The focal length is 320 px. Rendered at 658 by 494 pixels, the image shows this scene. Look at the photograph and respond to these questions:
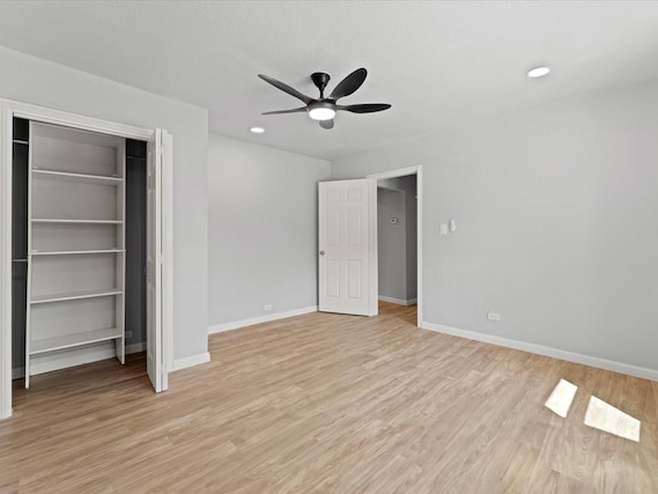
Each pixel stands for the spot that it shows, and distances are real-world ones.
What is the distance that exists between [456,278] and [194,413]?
10.7 ft

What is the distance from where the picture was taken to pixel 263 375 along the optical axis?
9.79 ft

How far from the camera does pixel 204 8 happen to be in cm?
199

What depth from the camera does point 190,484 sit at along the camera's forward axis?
1675 mm

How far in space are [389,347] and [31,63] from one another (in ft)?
13.3

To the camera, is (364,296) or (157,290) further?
(364,296)

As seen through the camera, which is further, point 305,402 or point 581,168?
point 581,168

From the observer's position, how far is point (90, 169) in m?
3.43

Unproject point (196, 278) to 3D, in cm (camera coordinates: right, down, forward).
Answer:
(-137, 32, 337)

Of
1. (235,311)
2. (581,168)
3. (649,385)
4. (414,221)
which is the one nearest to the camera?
(649,385)

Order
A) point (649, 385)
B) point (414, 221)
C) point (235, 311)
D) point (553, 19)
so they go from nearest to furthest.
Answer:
point (553, 19)
point (649, 385)
point (235, 311)
point (414, 221)

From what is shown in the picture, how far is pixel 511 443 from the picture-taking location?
193cm

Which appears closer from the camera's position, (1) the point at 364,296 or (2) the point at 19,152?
(2) the point at 19,152

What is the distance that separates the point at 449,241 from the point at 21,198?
15.0 ft

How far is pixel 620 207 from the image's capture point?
2.90 metres

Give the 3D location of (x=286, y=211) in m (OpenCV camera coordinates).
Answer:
(-0.68, -0.58, 5.23)

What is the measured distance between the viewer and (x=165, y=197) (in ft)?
8.94

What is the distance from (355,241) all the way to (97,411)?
3.75 meters

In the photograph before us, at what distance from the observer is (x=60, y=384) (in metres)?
2.90

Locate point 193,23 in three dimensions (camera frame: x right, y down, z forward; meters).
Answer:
(-0.87, -1.45, 2.12)

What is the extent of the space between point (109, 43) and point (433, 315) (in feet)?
14.2

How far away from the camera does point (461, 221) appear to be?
4.07 metres

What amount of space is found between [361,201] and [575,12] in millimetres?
3463
